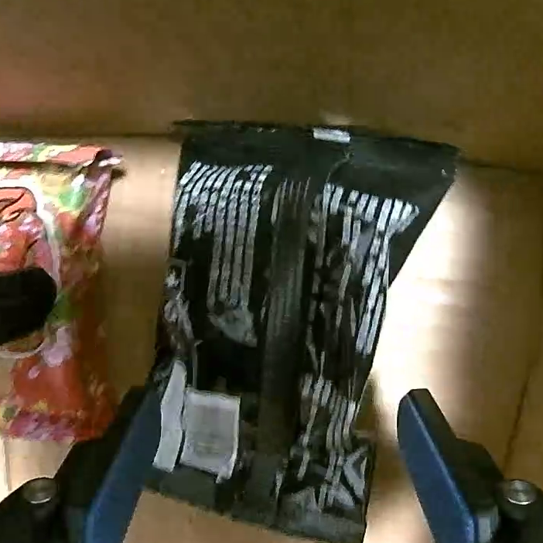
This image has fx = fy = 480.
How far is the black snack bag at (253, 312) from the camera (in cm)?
15.2
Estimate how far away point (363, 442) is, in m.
0.149
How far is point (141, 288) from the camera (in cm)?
16.2
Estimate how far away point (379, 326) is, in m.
0.142
